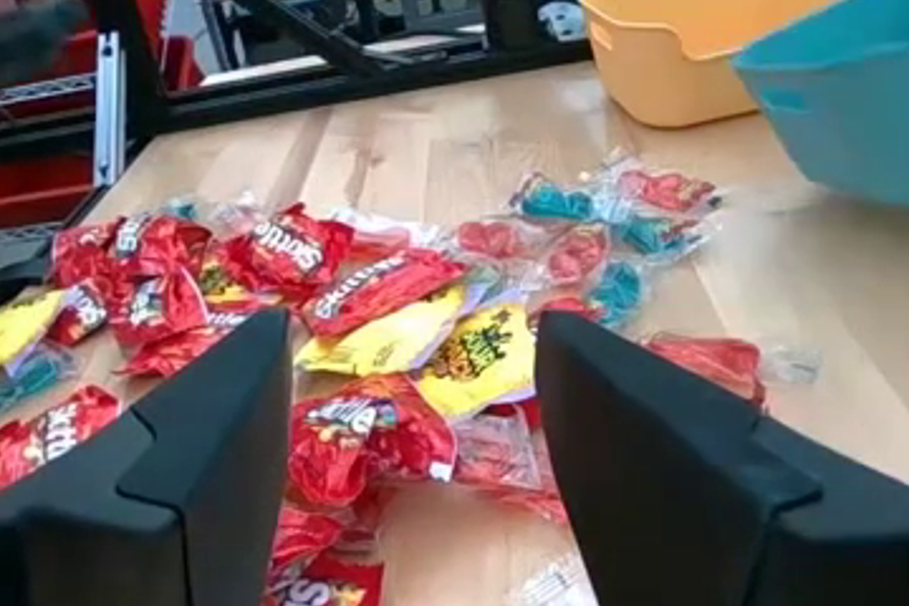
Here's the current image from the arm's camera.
### Looking down the gripper's axis, how far ahead of the tips is the smooth teal plastic bin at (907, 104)? Reply in plain English.
Roughly 9.4 in.

### Which is nearer to the fingers' tips: the red packet at (31, 443) or the candy at (369, 435)? Reply in plain English.
It's the candy.

### For alignment with the yellow packet at (11, 329), what lateral step should the arm take? Reply in plain English.
7.7 in to the left or so.

### Tell me which way, left or right, the TCP should go for the smooth teal plastic bin. Reply in plain English.
Right, I think.

### After a 22 in push forward along its pointing axis, is the end effector still shy of the yellow packet at (11, 329)?
no

